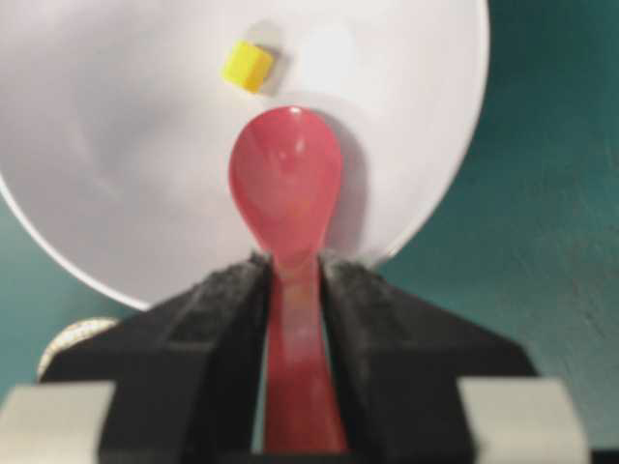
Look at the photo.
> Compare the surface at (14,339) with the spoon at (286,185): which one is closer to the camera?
The spoon at (286,185).
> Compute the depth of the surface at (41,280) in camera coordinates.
27.3 cm.
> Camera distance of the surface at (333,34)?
21.2 cm.
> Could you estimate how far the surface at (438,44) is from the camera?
17.6 cm.
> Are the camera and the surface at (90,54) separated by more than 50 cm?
No.
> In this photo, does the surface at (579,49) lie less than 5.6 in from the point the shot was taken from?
No.
